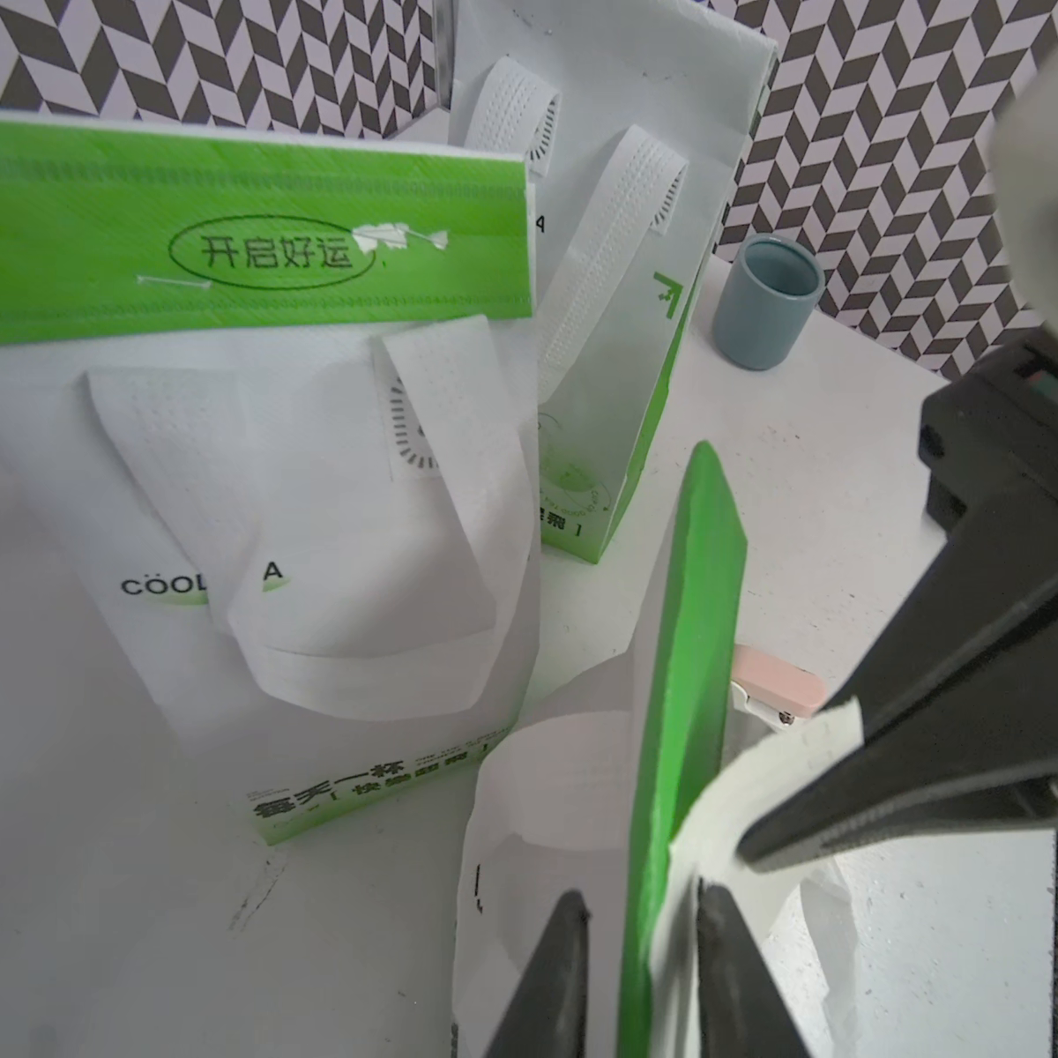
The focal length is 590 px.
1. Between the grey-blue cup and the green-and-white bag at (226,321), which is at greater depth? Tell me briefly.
My answer is the grey-blue cup.
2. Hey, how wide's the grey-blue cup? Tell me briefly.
Something like 7 centimetres.
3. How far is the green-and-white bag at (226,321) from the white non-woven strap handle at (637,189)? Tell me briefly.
Looks like 17 centimetres.
